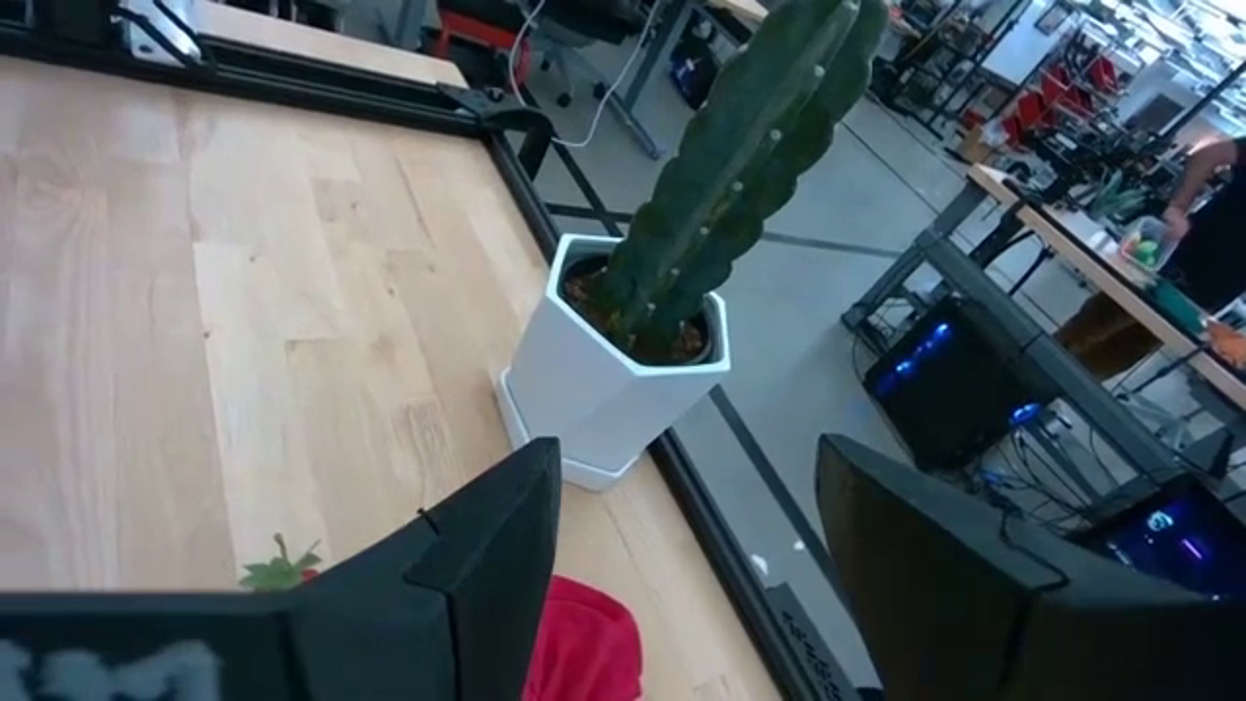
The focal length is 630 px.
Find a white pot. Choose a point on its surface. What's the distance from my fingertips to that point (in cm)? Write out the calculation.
Where the fingertips would meet: at (686, 462), depth ≈ 10.9 cm
White pot: at (581, 396), depth ≈ 40.0 cm
Forward = object depth - fingertip depth = 40.0 - 10.9 = 29.1 cm
Right of the fingertips ≈ -3.9 cm
Down from the fingertips ≈ 0.8 cm
Distance = sqrt(forward^2 + right^2 + down^2) = sqrt(29.1^2 + (-3.9)^2 + 0.8^2) = 29.4 cm
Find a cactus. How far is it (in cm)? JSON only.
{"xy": [789, 86], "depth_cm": 30.8}
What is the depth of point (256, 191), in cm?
52.1
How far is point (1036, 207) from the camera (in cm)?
210.2
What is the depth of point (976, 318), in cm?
223.8
